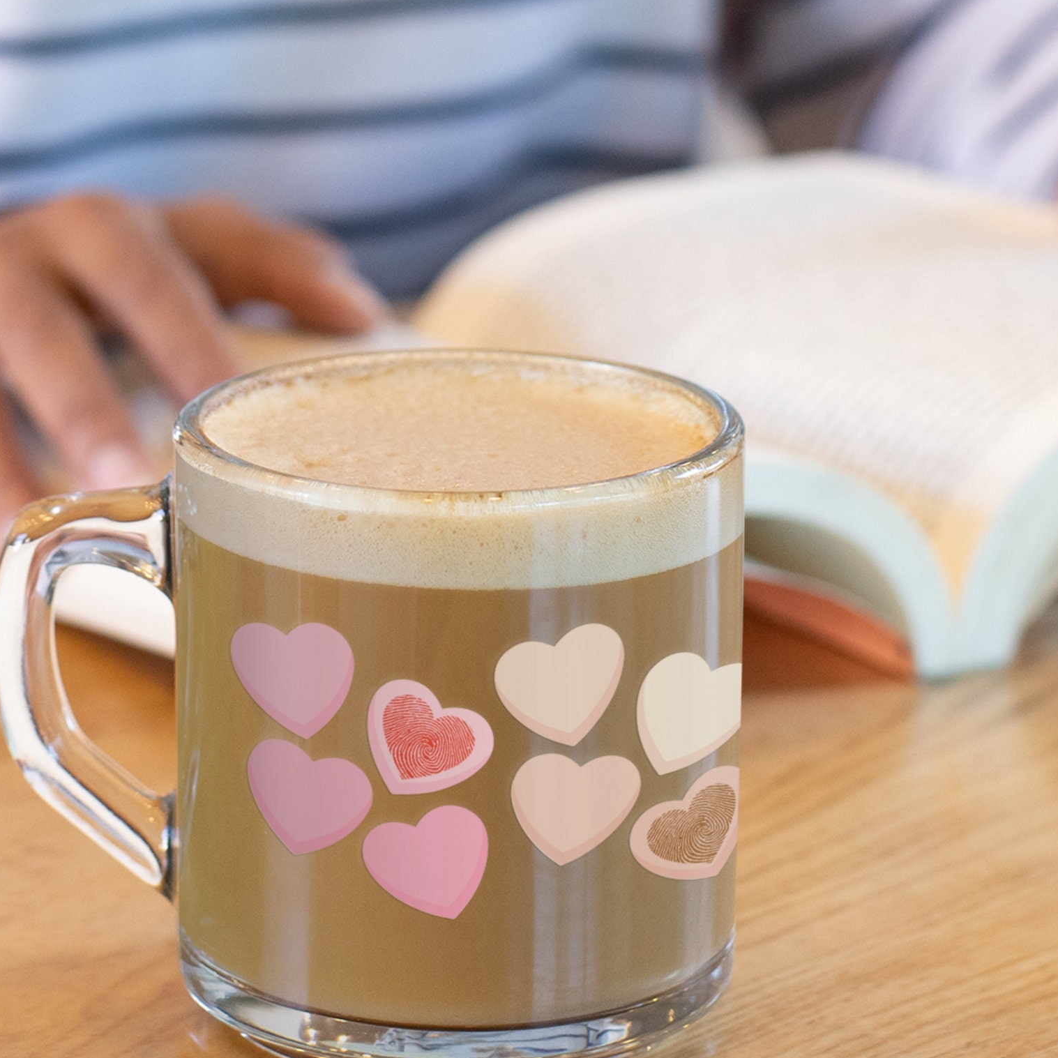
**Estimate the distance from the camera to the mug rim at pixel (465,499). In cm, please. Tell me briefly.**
42.0 cm or so.

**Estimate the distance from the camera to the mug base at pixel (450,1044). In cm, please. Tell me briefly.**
43.6 cm or so.

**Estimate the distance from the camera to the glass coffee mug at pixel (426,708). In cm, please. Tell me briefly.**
42.6 cm or so.

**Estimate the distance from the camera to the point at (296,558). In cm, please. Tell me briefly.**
42.7 cm or so.

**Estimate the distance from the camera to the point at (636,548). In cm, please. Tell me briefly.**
43.0 cm or so.

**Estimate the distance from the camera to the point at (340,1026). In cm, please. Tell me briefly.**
43.9 cm or so.

